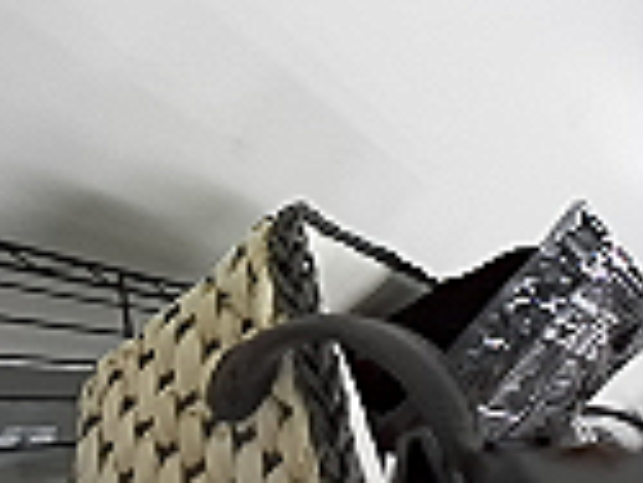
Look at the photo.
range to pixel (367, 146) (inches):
20
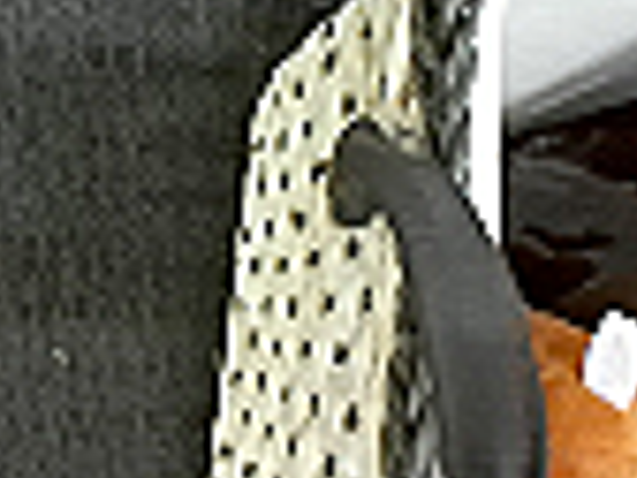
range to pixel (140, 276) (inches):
12
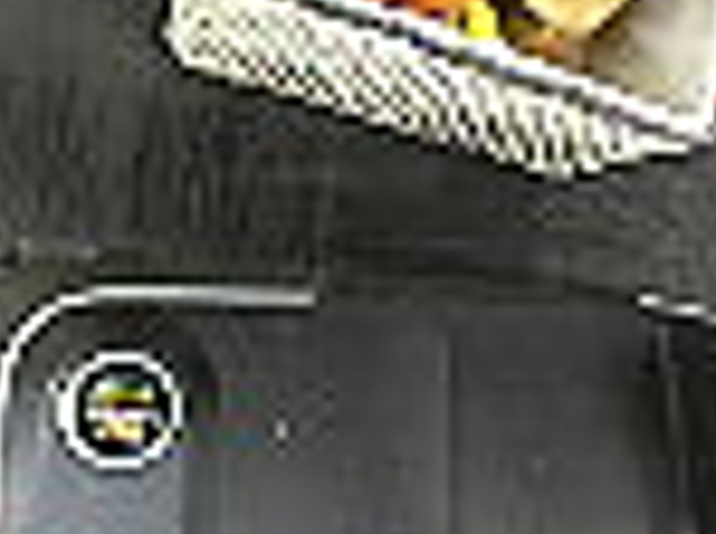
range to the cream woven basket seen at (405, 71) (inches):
24
